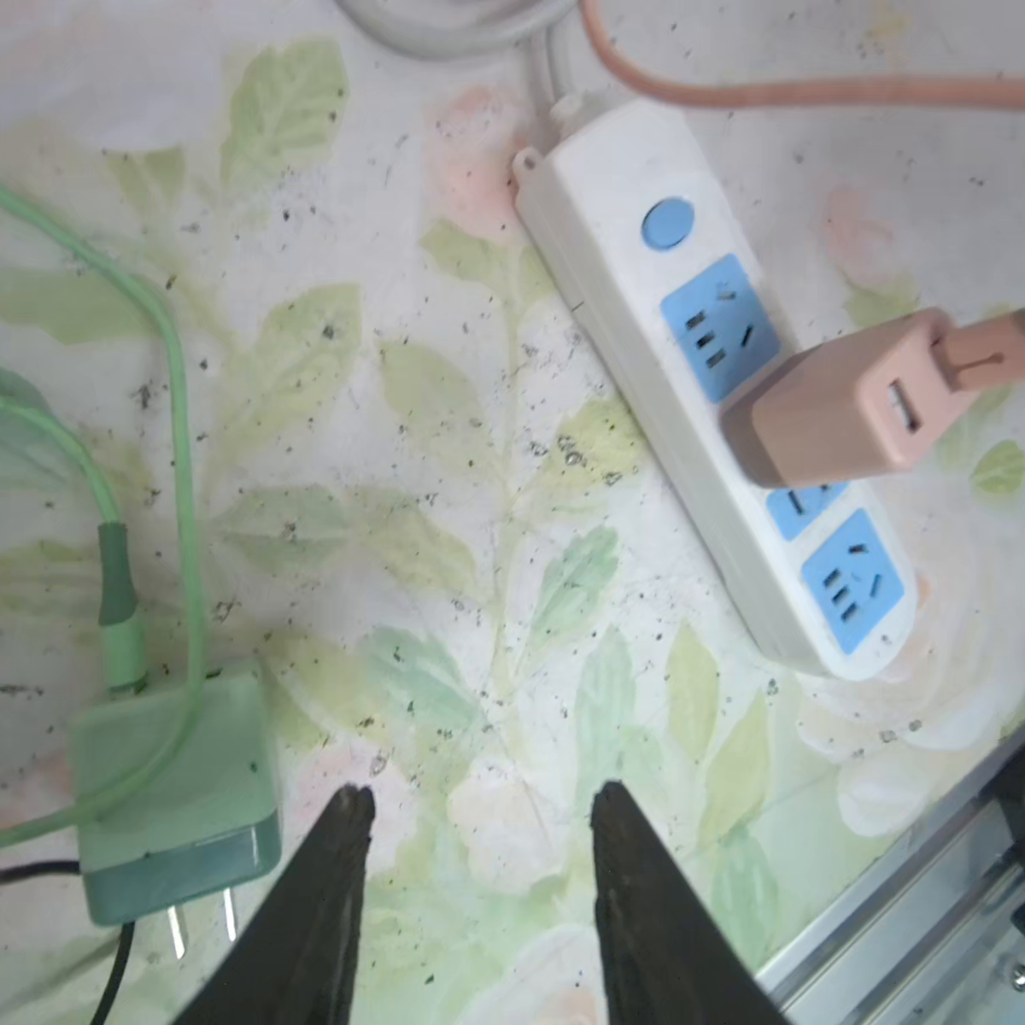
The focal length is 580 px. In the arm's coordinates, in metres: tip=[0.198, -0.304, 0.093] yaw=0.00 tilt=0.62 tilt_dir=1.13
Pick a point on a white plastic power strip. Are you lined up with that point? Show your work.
White plastic power strip: at (625, 211)
Where the gripper would land if it went straight down: (397, 700)
Error right in the image ~ 0.061 m
Error up in the image ~ 0.134 m
Image right, in the arm's axes = (cos(yaw), sin(yaw)) = (cos(0.00), sin(0.00)) = (1.000, 0.000)
Image up, in the arm's axes = (-sin(yaw), cos(yaw)) = (0.000, 1.000)
Move = error right * image right + error up * image up = 0.061 * (1.000, 0.000) + 0.134 * (0.000, 1.000) = (0.061, 0.134) m
Goal = tip + move = (0.198, -0.304) + (0.061, 0.134) = (0.259, -0.170) m
Length of the move = sqrt(0.061**2 + 0.134**2) = 0.147 m
Lined up (within 0.02 m)? 0.147 >= 0.02, so no
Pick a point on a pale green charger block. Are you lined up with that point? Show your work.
Pale green charger block: at (192, 838)
Where the gripper would land if it went straight down: (397, 700)
Error right in the image ~ -0.051 m
Error up in the image ~ -0.020 m
Image right, in the arm's axes = (cos(yaw), sin(yaw)) = (cos(0.00), sin(0.00)) = (1.000, 0.000)
Image up, in the arm's axes = (-sin(yaw), cos(yaw)) = (0.000, 1.000)
Move = error right * image right + error up * image up = -0.051 * (1.000, 0.000) + (-0.020) * (0.000, 1.000) = (-0.051, -0.020) m
Goal = tip + move = (0.198, -0.304) + (-0.051, -0.020) = (0.147, -0.324) m
Length of the move = sqrt((-0.051)**2 + (-0.020)**2) = 0.055 m
Lined up (within 0.02 m)? 0.055 >= 0.02, so no
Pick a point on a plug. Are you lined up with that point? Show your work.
Plug: at (853, 411)
Where the gripper would land if it went straight down: (397, 700)
Error right in the image ~ 0.096 m
Error up in the image ~ 0.071 m
Image right, in the arm's axes = (cos(yaw), sin(yaw)) = (cos(0.00), sin(0.00)) = (1.000, 0.000)
Image up, in the arm's axes = (-sin(yaw), cos(yaw)) = (0.000, 1.000)
Move = error right * image right + error up * image up = 0.096 * (1.000, 0.000) + 0.071 * (0.000, 1.000) = (0.096, 0.071) m
Goal = tip + move = (0.198, -0.304) + (0.096, 0.071) = (0.294, -0.233) m
Length of the move = sqrt(0.096**2 + 0.071**2) = 0.119 m
Lined up (within 0.02 m)? 0.119 >= 0.02, so no
